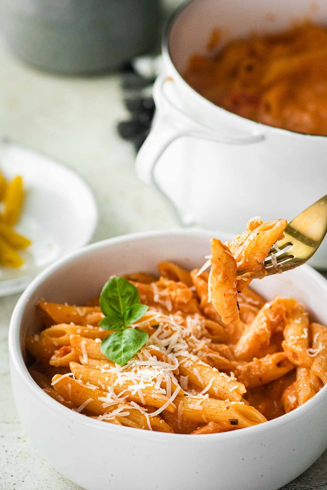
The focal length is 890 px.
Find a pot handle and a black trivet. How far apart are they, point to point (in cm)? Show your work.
Pot handle: at (172, 132), depth ≈ 45.9 cm
Black trivet: at (136, 107), depth ≈ 63.7 cm
Offset in the image plane ≈ 4.7 cm
Depth offset = 63.7 − 45.9 = 17.8 cm
Straight-line distance = √(offset in the image plane² + depth offset²) = √(4.7² + 17.8²) = 18.4 cm
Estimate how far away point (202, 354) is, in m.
0.401
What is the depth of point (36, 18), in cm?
66.7
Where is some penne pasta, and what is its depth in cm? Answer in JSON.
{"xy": [105, 404], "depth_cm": 37.3}
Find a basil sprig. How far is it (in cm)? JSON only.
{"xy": [121, 319], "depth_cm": 40.3}
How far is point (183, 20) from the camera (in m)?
0.573
